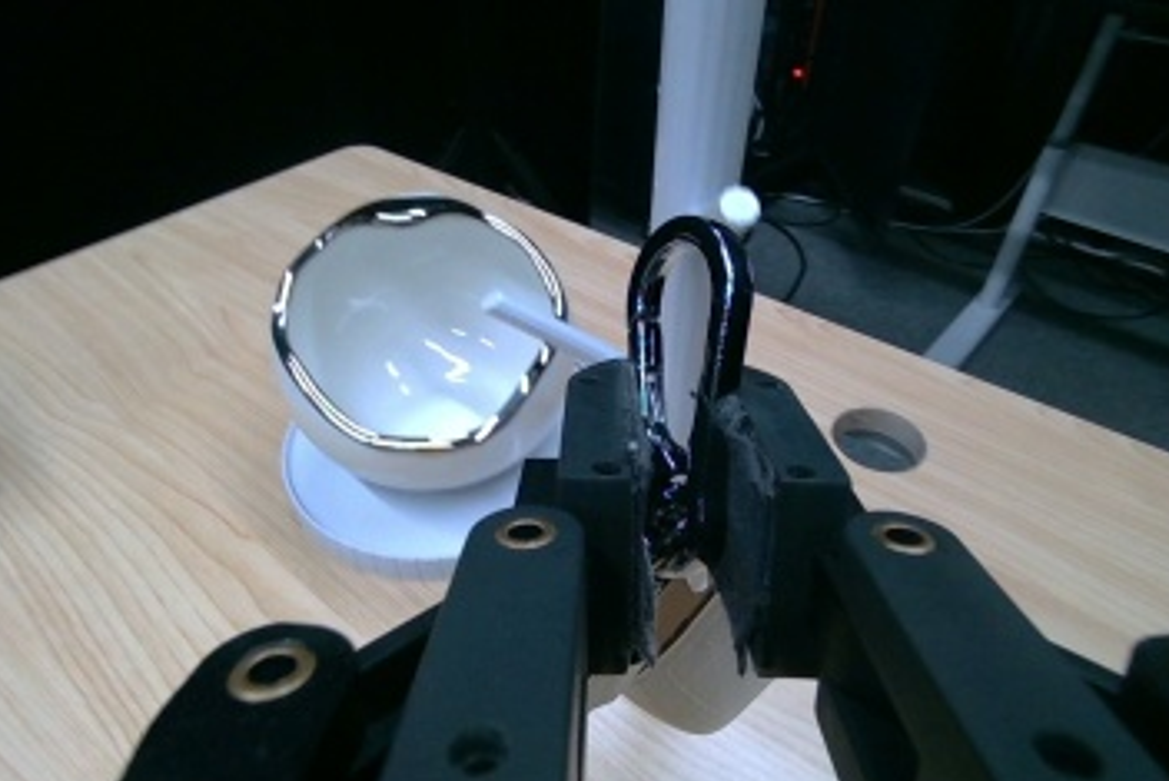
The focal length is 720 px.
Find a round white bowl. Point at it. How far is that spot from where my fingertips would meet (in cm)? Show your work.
Where the fingertips would meet: at (670, 440), depth ≈ 11.2 cm
Round white bowl: at (420, 387), depth ≈ 36.7 cm
Ahead = object depth − fingertip depth = 36.7 − 11.2 = 25.5 cm
Right of the fingertips ≈ -10.7 cm
Down from the fingertips ≈ -1.2 cm
Distance = √(ahead² + right² + down²) = √(25.5² + (-10.7)² + (-1.2)²) = 27.7 cm
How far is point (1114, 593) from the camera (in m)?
0.317
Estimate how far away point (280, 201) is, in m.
0.598
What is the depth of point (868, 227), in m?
1.631
